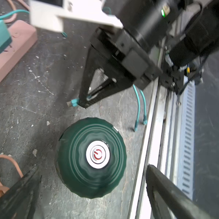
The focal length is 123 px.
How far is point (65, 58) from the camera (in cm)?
29.0
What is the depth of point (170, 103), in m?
0.324
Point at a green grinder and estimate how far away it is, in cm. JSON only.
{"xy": [91, 157], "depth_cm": 12.2}
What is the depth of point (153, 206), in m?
0.082
